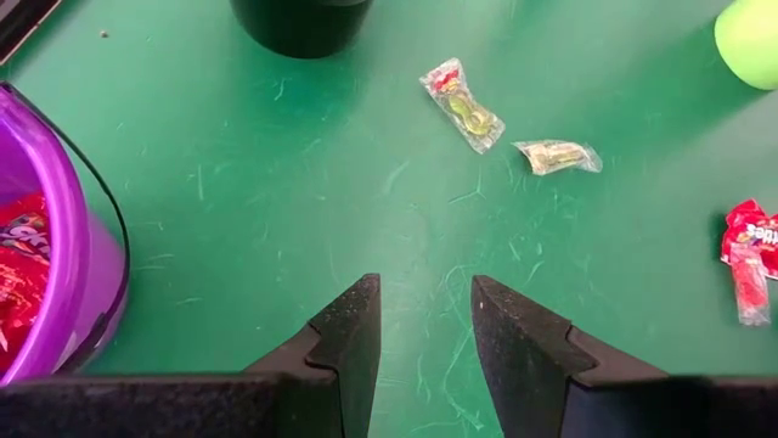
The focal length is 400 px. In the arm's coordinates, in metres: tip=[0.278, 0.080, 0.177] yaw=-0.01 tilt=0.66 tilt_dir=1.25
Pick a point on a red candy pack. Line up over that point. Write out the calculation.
Red candy pack: pixel (26, 248)
Going straight down, the gripper lands at: (349, 318)
Gap right in the picture ≈ -0.183 m
Gap up in the picture ≈ 0.034 m
Picture right, in the arm's axes = (cos(yaw), sin(yaw)) = (cos(-0.01), sin(-0.01)) = (1.000, -0.010)
Picture up, in the arm's axes = (-sin(yaw), cos(yaw)) = (0.010, 1.000)
Move = gap right × picture right + gap up × picture up = -0.183 × (1.000, -0.010) + 0.034 × (0.010, 1.000) = (-0.183, 0.036) m
Goal = tip + move = (0.278, 0.080) + (-0.183, 0.036) = (0.095, 0.116) m
Length of the move = √((-0.183)² + 0.036²) = 0.187 m
Lined up to begin with (within 0.02 m)? 0.187 ≥ 0.02, so no
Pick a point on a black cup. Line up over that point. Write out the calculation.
Black cup: pixel (304, 28)
Going straight down, the gripper lands at: (349, 318)
Gap right in the picture ≈ -0.043 m
Gap up in the picture ≈ 0.196 m
Picture right, in the arm's axes = (cos(yaw), sin(yaw)) = (cos(-0.01), sin(-0.01)) = (1.000, -0.010)
Picture up, in the arm's axes = (-sin(yaw), cos(yaw)) = (0.010, 1.000)
Move = gap right × picture right + gap up × picture up = -0.043 × (1.000, -0.010) + 0.196 × (0.010, 1.000) = (-0.041, 0.196) m
Goal = tip + move = (0.278, 0.080) + (-0.041, 0.196) = (0.237, 0.276) m
Length of the move = √((-0.041)² + 0.196²) = 0.200 m
Lined up to begin with (within 0.02 m)? 0.200 ≥ 0.02, so no
